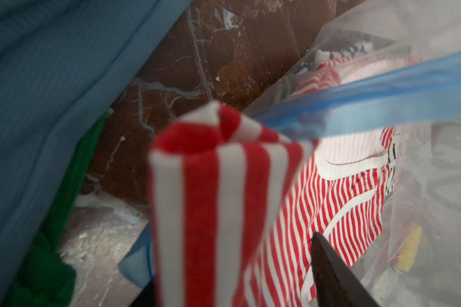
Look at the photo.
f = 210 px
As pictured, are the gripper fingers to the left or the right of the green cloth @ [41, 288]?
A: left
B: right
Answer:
B: right
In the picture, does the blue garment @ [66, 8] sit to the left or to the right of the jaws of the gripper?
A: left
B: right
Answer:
A: left
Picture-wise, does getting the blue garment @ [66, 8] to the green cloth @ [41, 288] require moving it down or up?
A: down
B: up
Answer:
A: down
